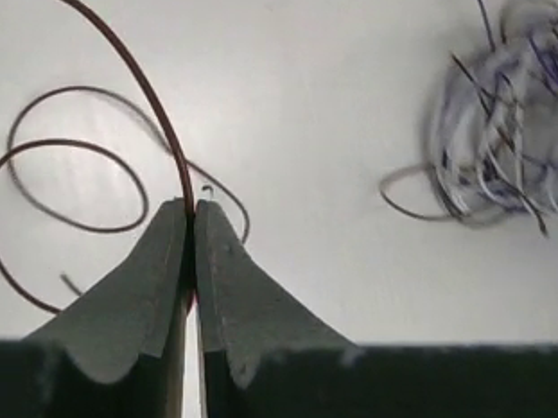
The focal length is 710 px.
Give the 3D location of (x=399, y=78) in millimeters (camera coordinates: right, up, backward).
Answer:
(62, 69, -371)

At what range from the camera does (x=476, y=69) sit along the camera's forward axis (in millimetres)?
392

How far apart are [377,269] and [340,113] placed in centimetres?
8.2

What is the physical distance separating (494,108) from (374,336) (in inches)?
5.51

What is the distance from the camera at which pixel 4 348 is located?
0.108 ft

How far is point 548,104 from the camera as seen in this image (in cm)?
41.2

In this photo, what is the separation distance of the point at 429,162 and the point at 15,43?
219mm

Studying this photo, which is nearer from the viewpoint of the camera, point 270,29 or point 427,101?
point 270,29

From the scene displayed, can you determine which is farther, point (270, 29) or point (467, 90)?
point (467, 90)

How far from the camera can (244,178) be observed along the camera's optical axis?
0.335 metres

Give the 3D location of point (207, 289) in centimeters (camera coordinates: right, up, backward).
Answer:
(-1.0, -1.1, -9.6)

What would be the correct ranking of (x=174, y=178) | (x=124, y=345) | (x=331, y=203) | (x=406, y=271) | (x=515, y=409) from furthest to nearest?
(x=406, y=271) → (x=331, y=203) → (x=174, y=178) → (x=124, y=345) → (x=515, y=409)

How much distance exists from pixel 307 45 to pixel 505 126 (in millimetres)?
127

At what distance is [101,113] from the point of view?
302 millimetres

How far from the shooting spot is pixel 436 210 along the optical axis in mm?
386

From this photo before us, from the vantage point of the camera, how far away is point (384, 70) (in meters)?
0.366

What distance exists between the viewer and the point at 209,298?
0.092 m

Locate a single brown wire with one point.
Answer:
(54, 142)
